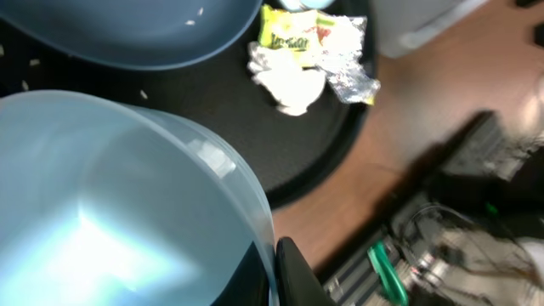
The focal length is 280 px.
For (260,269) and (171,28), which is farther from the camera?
(171,28)

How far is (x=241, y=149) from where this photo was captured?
0.258 meters

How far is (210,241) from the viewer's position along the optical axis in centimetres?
12.7

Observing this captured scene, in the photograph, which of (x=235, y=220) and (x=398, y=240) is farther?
(x=398, y=240)

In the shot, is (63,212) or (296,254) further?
(63,212)

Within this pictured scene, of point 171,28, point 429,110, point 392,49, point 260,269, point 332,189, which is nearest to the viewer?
point 260,269

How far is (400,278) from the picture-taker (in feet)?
1.051

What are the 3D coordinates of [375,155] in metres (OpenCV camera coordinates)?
(0.125, 0.002, 0.341)

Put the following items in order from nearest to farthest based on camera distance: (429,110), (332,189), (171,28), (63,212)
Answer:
(63,212), (171,28), (332,189), (429,110)

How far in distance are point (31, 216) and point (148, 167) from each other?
47mm

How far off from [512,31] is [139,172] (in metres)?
0.675

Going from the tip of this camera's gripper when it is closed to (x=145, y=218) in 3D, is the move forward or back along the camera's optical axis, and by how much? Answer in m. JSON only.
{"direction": "forward", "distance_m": 0.034}

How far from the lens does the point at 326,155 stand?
0.975ft

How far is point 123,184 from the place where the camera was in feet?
0.417

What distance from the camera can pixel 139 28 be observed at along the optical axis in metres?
0.218

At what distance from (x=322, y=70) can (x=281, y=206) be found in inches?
5.64

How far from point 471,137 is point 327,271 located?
0.968ft

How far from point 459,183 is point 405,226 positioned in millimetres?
82

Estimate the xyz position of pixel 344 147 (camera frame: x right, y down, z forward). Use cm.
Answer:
(7.6, -0.6, 29.9)

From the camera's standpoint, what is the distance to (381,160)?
0.345 m

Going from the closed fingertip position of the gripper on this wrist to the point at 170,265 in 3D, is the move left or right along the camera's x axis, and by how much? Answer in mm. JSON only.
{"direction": "left", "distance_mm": 49}

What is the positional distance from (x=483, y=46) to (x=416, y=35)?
0.239 metres

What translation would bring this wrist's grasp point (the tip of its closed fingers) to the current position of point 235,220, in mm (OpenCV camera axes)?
(-16, -4, 29)

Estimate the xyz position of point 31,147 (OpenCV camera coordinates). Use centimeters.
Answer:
(-8.9, -0.2, 10.0)

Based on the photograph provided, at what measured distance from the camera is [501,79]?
0.486 meters

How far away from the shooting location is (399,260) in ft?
1.071

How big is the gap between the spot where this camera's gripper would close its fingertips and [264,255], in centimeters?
2.1
